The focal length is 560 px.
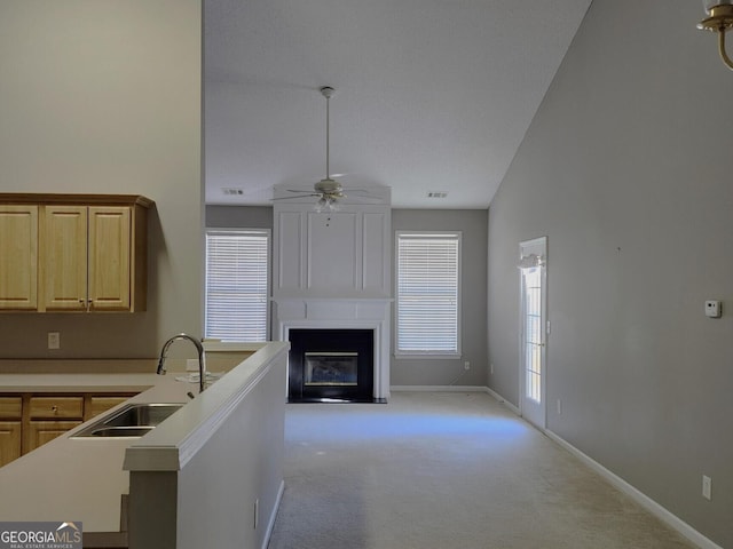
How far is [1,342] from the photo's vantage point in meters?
3.82

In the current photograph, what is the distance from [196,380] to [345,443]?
2.40m

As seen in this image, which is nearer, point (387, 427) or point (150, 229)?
point (150, 229)

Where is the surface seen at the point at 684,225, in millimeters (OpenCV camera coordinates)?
(1962, -300, 3438)

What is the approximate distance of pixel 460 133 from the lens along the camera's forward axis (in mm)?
6305

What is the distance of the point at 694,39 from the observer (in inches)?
132

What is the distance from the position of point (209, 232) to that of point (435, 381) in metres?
3.91

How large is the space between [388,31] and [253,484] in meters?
3.94

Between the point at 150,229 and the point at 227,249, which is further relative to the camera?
the point at 227,249

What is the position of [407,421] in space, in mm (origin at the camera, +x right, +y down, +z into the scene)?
(458, 1657, 6270)

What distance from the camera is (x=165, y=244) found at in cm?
384

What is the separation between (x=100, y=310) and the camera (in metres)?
3.60

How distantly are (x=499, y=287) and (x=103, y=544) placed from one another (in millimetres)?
6569

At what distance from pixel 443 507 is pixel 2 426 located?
9.17ft

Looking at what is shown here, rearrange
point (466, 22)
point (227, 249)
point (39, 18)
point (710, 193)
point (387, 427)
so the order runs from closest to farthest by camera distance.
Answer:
point (710, 193), point (39, 18), point (466, 22), point (387, 427), point (227, 249)

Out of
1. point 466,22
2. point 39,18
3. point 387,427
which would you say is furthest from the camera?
point 387,427

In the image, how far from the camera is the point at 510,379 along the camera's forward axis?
7016 millimetres

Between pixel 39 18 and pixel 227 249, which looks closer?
pixel 39 18

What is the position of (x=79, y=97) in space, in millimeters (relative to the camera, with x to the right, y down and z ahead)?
(-1949, -1202, 3783)

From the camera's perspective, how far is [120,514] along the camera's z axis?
4.77ft

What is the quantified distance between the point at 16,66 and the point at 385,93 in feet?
10.6

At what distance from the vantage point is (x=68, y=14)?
12.4 ft

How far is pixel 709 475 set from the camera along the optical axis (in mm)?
3131
